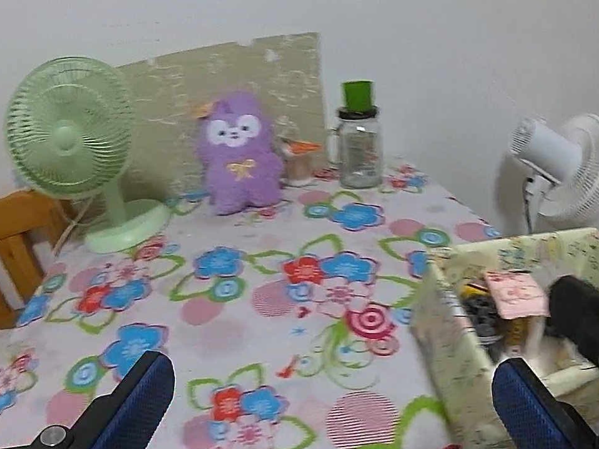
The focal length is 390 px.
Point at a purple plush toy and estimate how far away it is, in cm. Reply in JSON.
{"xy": [240, 159], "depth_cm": 61.3}
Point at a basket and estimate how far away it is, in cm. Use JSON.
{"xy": [446, 359], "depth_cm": 26.4}
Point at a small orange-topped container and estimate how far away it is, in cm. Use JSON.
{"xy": [300, 159], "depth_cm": 68.3}
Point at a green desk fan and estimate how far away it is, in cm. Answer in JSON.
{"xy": [74, 140], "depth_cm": 42.4}
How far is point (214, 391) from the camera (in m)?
0.32
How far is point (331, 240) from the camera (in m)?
0.53
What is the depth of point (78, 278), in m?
0.50
